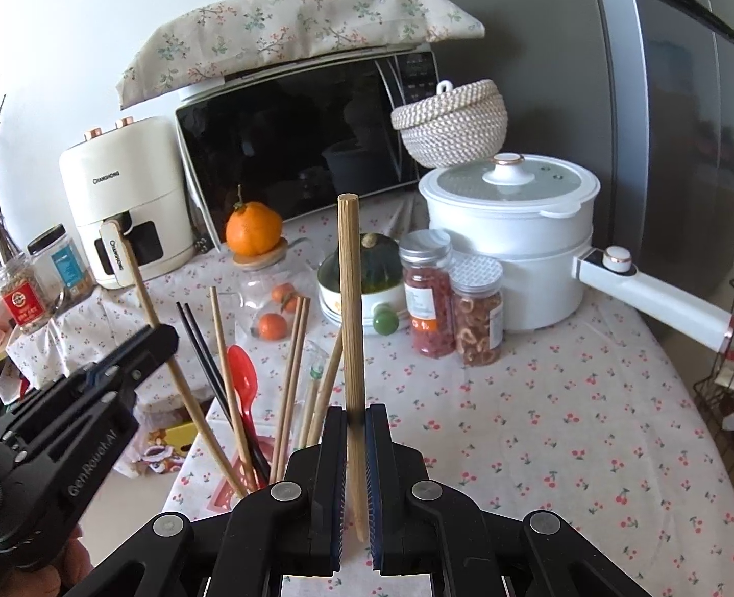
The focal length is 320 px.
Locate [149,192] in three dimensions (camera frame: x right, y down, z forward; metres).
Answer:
(-0.382, -0.191, 0.568)

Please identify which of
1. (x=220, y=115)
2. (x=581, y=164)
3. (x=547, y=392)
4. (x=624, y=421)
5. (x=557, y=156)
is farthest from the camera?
(x=557, y=156)

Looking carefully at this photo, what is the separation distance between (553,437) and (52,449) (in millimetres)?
395

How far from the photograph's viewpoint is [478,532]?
6.1 centimetres

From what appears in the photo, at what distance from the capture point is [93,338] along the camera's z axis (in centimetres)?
57.8

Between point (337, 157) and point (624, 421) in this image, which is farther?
point (337, 157)

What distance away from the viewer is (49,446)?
0.097m

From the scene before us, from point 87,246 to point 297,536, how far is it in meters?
0.735

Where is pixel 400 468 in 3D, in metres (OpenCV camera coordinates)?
(0.008, 0.042, 0.087)

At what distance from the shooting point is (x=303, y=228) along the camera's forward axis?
66.4 centimetres

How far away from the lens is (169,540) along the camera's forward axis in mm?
54

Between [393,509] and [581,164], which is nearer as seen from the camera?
[393,509]

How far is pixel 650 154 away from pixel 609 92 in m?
0.119

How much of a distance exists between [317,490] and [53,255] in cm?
75.9

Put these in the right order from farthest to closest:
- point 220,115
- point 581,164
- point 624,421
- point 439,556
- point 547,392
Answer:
point 581,164 → point 220,115 → point 547,392 → point 624,421 → point 439,556

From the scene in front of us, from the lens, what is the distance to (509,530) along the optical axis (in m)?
0.066

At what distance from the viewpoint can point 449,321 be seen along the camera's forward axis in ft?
1.442

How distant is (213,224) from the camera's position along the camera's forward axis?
0.579m

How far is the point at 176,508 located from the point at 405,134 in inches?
22.70

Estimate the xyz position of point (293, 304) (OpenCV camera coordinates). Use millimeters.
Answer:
(-116, 9, 592)

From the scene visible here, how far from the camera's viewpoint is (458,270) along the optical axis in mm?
399

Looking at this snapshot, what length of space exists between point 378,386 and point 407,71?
1.701ft

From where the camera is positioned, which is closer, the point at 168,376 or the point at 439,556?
the point at 439,556
